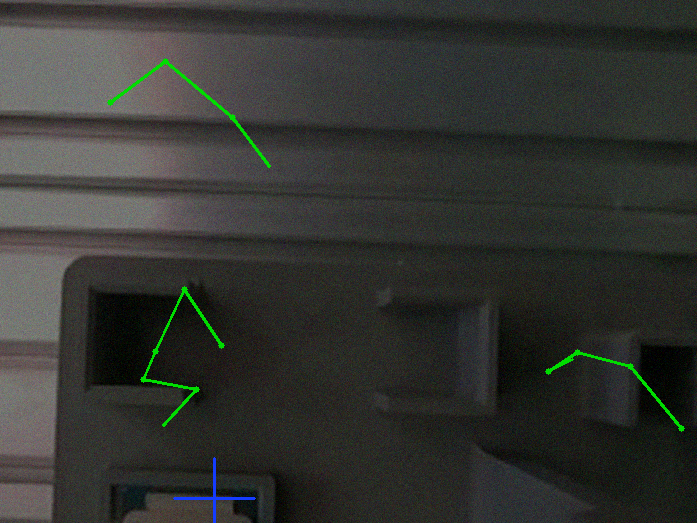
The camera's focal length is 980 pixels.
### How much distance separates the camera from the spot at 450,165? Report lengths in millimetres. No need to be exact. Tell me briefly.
Maybe 346mm.

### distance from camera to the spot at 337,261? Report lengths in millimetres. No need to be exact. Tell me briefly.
340mm or so.

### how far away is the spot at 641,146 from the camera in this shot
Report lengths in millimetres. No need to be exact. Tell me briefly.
Depth: 351mm.

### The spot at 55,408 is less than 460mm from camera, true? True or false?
True.

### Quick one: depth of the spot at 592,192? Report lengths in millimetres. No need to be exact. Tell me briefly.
348mm.

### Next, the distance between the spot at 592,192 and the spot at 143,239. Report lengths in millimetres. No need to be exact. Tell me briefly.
Close to 158mm.

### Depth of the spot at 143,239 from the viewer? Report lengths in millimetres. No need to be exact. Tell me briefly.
It's roughly 338mm from the lens.

